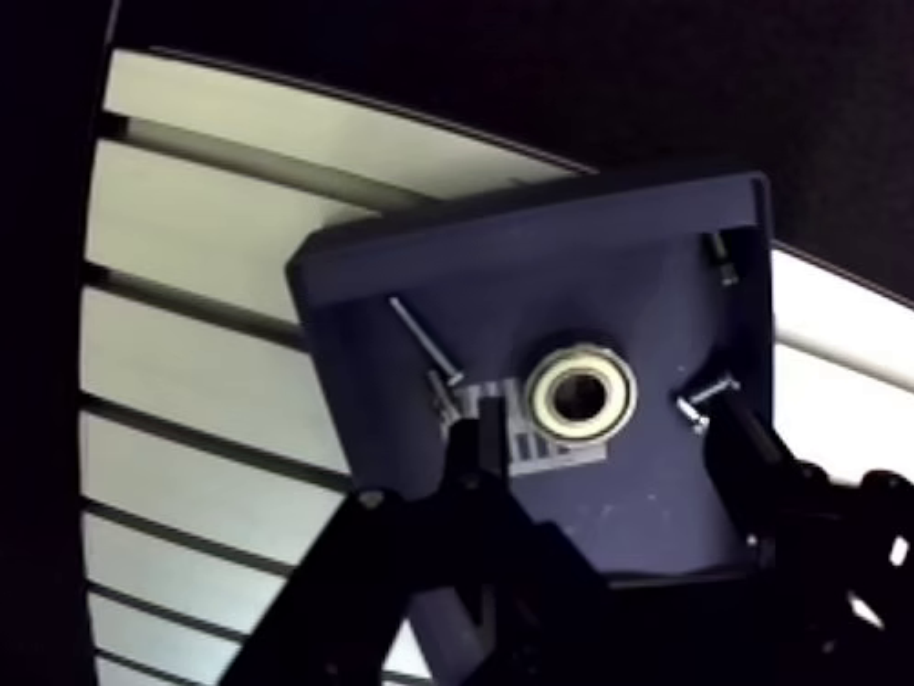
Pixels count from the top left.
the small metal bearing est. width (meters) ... 0.032
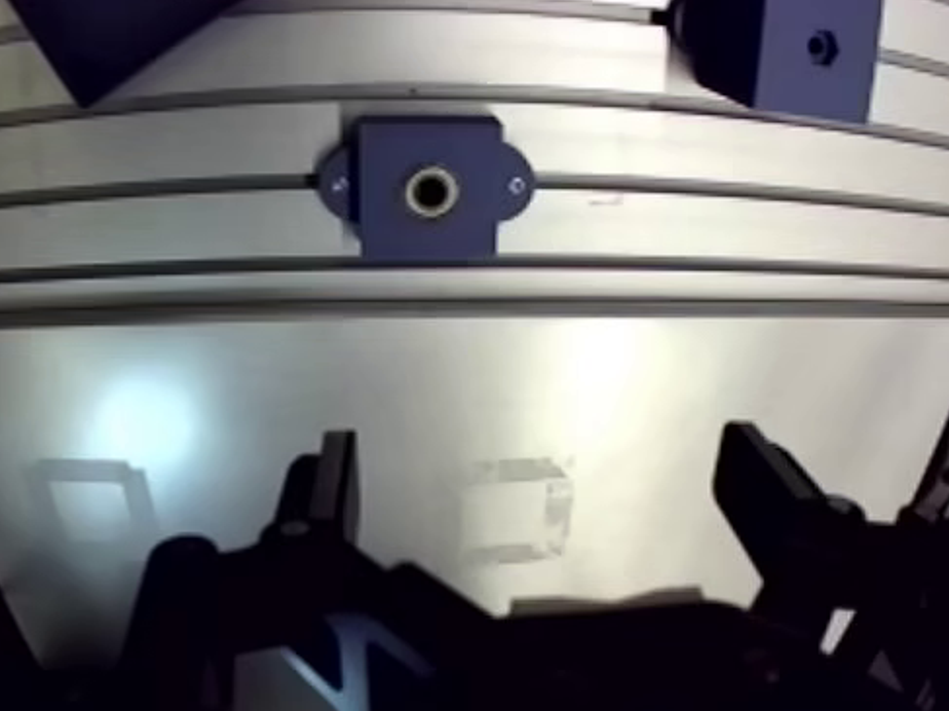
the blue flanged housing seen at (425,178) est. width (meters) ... 0.078
